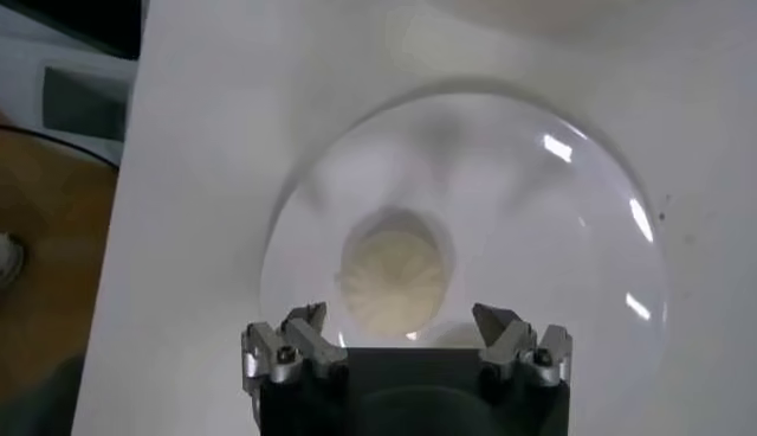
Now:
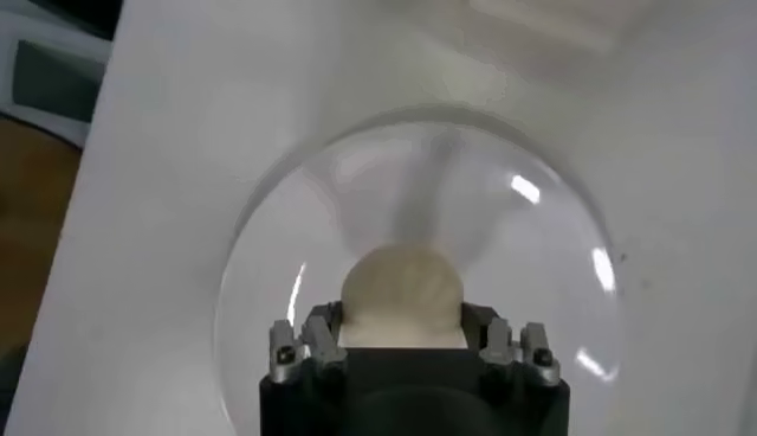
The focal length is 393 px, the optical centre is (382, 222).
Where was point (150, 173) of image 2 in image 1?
[181, 173]
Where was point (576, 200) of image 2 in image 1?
[607, 158]
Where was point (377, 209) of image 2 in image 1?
[404, 186]
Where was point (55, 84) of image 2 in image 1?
[81, 107]
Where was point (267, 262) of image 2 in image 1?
[302, 248]
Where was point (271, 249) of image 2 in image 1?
[304, 235]
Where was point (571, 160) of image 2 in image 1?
[598, 118]
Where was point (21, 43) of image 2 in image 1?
[48, 69]
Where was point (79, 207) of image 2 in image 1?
[119, 212]
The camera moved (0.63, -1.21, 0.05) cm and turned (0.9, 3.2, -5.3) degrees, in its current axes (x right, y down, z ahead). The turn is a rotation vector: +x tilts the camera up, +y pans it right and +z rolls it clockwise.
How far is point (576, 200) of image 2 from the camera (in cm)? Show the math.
Match in image 1: (607, 158)
Lens distortion: small
Without the rotation = (607, 158) rotated by (-0.9, -3.2, 5.3) degrees = (583, 185)
Parallax in y = 185 - 200 = -15 px
Pixels from centre = 185 - 222 = -37 px
Depth = (focal length * move down - pixels from centre * move ahead) / parallax = (393 * (-1.21) - (-37) * 0.05) / (-15) = (-475.53 - (-1.85)) / (-15) = -473.68 / (-15) = 31.6 cm
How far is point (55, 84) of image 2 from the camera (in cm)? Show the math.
Match in image 1: (81, 107)
Lens distortion: small
Without the rotation = (81, 107) rotated by (-0.9, -3.2, 5.3) degrees = (59, 79)
Parallax in y = 79 - 84 = -5 px, too small to triangulate
Depth by eye: about 76.4 cm
